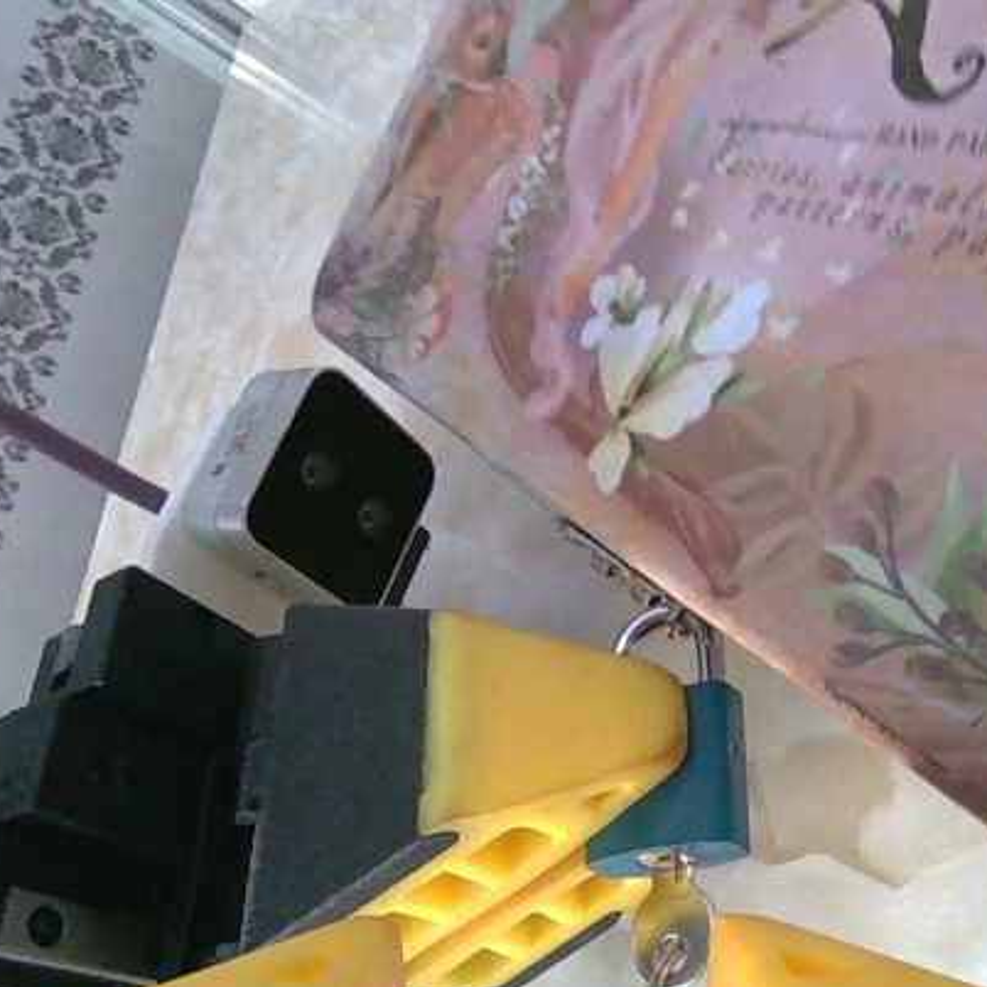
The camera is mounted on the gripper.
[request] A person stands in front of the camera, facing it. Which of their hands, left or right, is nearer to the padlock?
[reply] Left.
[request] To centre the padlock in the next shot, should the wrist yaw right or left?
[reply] Right.
